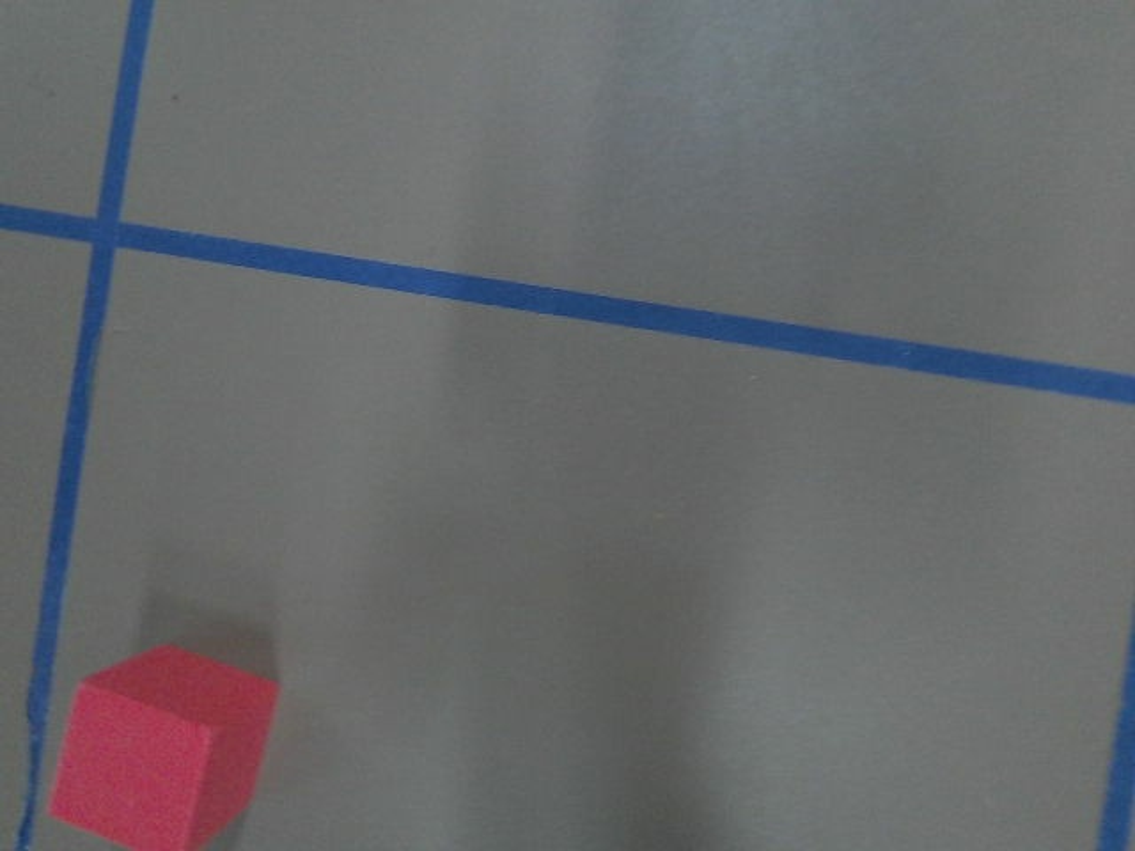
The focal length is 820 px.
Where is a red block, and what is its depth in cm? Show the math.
Position in the image: (167, 727)
Edge pixels: (67, 725), (256, 774)
Apparent size = sqrt((256 - 67)^2 + (774 - 725)^2) = 195 px
Actual size ≈ 6.9 cm
Depth = focal length * actual size / apparent size = 820 * 6.9 / 195 = 29.0 cm
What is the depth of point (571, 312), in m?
0.31
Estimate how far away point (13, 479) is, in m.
0.33
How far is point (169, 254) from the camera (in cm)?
32.6
